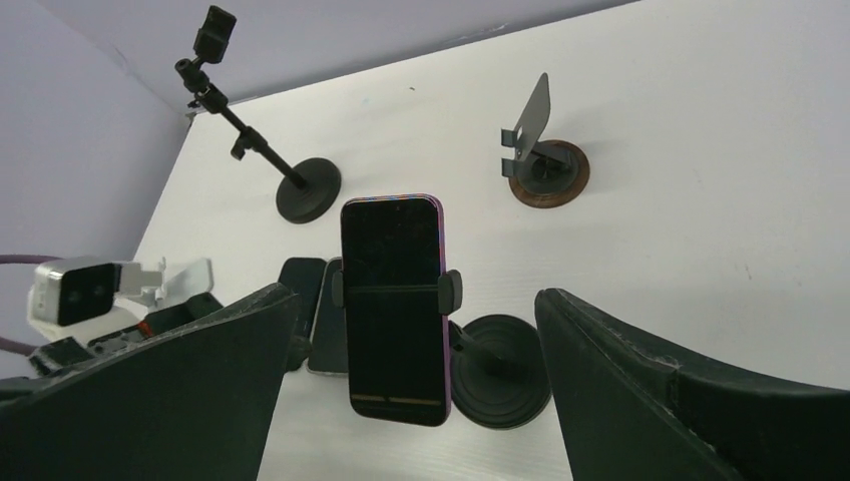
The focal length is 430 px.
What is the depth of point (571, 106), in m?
0.546
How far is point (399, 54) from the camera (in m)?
0.734
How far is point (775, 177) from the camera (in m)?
0.416
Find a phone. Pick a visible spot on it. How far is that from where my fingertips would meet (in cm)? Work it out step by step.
Where the fingertips would meet: pixel (414, 291), depth ≈ 14.9 cm
Phone: pixel (394, 253), depth ≈ 27.4 cm
Forward = object depth − fingertip depth = 27.4 − 14.9 = 12.5 cm
Right of the fingertips ≈ -1.5 cm
Down from the fingertips ≈ -0.9 cm
Straight-line distance = √(forward² + right² + down²) = √(12.5² + (-1.5)² + (-0.9)²) = 12.6 cm
